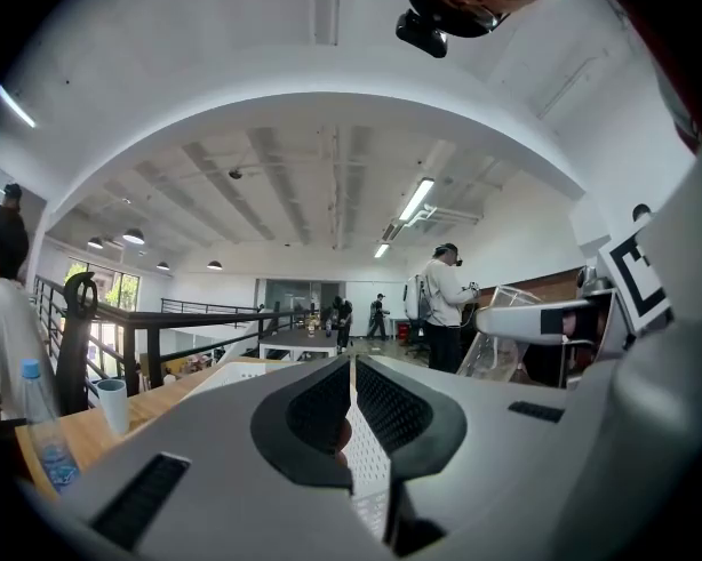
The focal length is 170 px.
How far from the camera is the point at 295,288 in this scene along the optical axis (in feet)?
19.05

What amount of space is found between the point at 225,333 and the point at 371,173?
6.95 meters

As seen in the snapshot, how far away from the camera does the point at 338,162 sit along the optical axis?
88.28 inches

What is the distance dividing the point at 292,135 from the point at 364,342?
5.30 m

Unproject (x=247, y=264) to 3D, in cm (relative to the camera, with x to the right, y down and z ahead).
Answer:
(-365.9, -54.2, 556.9)

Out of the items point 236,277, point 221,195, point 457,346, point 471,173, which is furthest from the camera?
point 236,277

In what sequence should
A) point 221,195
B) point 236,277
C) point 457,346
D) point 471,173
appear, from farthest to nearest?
point 236,277 → point 221,195 → point 471,173 → point 457,346

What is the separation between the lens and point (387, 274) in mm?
5916

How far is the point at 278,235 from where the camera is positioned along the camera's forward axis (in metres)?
5.78

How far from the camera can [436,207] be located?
263.3 centimetres

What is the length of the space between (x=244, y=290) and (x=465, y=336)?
6.61m

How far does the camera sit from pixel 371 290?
229.88 inches

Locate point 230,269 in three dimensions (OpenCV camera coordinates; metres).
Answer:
(-4.323, -0.376, 5.464)

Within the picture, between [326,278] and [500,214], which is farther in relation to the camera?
[326,278]

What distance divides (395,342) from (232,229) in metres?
6.40

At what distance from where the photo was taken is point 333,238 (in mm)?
5396

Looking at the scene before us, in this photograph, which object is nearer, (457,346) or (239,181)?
(457,346)

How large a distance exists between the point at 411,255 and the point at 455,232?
2.29 m

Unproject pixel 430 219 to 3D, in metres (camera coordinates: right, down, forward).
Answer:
(1.566, -1.186, 3.105)

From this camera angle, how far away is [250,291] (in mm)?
5502

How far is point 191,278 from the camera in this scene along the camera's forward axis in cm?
513.9

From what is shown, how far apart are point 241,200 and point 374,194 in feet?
10.97
